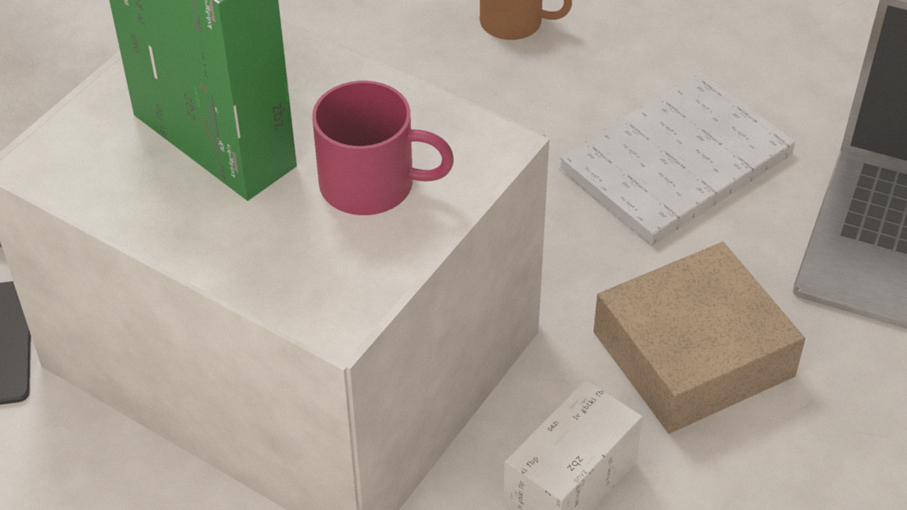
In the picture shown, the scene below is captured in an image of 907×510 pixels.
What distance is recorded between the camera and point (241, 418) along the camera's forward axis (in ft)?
4.50

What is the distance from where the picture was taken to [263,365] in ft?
4.22

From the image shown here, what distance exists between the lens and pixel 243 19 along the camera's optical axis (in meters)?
1.20

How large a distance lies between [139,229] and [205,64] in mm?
158

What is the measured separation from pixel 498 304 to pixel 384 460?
18.3 cm

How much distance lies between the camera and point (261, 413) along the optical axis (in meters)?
1.34

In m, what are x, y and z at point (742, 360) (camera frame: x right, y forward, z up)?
(0.266, 1.478, -0.098)

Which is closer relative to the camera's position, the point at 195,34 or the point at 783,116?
the point at 195,34

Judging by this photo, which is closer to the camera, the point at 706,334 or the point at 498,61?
the point at 706,334

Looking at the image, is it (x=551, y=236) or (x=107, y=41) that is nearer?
(x=551, y=236)

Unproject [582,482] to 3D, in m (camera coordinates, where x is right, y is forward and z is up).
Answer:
(0.112, 1.382, -0.197)

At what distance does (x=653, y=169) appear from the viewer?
5.572 ft

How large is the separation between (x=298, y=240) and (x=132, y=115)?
0.21 m

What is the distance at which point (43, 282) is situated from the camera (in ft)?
4.66

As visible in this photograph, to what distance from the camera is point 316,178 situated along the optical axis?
1348 millimetres

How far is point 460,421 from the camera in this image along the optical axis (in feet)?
4.88

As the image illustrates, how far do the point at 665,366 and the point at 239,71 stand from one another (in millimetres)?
498
